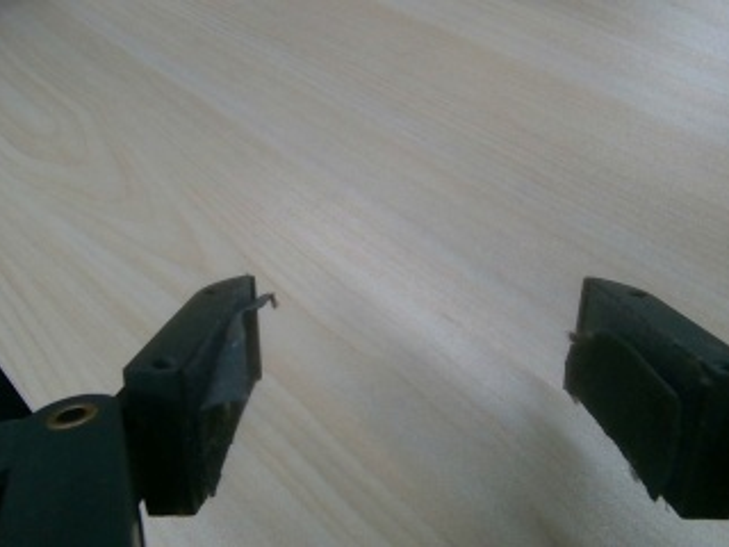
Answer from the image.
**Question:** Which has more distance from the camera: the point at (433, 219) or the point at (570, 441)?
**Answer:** The point at (433, 219)

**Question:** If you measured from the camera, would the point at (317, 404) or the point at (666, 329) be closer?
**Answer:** The point at (666, 329)

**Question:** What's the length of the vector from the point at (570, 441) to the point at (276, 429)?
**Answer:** 76 mm

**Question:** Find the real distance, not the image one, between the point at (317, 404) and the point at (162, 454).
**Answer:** 71 mm

